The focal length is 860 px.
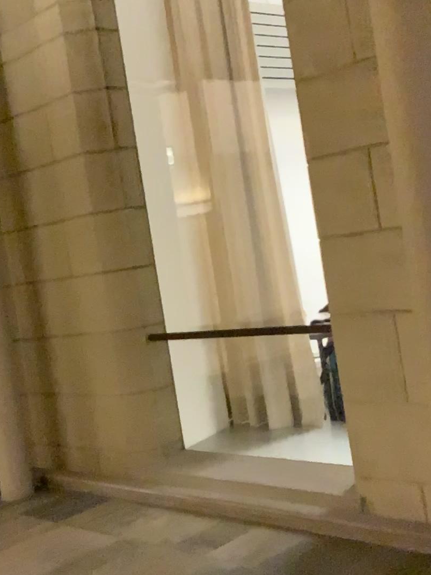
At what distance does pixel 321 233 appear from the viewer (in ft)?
14.0

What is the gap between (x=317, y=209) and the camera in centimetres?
423

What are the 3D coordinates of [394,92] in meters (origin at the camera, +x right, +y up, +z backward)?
(0.66, 0.72, -3.14)

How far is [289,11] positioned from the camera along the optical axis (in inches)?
163

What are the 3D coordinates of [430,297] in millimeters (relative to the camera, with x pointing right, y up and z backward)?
(764, -37, -3059)

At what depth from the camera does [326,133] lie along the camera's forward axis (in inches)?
162

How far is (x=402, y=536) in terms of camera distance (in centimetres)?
379

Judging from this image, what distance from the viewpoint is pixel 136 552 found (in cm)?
419

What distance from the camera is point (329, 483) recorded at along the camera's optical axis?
4.54 m

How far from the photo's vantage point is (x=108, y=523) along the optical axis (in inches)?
184

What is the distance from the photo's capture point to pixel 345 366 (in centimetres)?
424
